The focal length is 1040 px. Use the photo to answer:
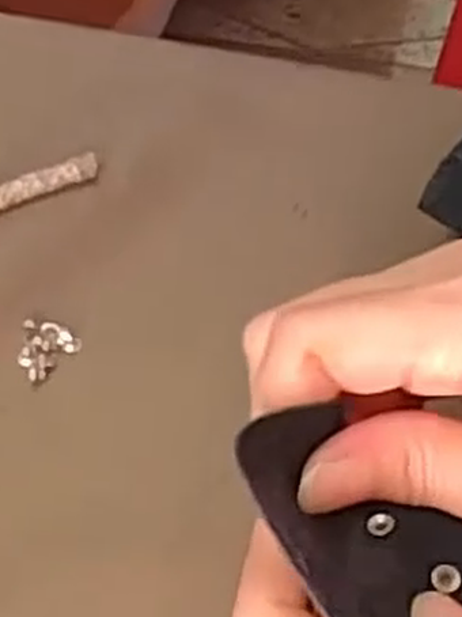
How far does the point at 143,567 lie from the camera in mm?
262

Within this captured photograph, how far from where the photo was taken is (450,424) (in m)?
0.226

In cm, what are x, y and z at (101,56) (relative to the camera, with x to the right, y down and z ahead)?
(-4.7, -9.1, 38.1)

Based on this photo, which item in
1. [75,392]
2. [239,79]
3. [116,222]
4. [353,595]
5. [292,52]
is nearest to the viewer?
[353,595]

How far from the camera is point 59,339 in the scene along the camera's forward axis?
0.306m

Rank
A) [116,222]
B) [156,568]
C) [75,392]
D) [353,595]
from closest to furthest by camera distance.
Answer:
[353,595], [156,568], [75,392], [116,222]

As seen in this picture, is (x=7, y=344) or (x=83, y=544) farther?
(x=7, y=344)

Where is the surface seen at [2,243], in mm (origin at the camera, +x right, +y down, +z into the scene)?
(-73, -21, 330)

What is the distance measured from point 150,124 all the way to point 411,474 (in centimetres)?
18.0

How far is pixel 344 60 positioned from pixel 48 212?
1.275 m

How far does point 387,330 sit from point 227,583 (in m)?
0.087

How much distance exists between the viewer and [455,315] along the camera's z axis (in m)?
0.208

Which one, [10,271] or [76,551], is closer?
[76,551]

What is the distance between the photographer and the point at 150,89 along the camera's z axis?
1.209 ft

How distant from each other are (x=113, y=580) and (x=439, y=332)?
10.8 cm

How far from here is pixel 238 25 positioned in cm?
156.0

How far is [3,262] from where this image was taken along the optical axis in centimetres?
32.6

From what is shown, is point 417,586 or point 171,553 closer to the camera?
point 417,586

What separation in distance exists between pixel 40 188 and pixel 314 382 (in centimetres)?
15.6

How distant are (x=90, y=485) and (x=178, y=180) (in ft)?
0.378

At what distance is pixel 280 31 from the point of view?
1552 mm

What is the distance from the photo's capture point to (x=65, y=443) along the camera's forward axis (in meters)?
0.287

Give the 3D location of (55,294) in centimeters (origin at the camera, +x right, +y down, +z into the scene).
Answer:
(-5.4, -0.4, 31.8)
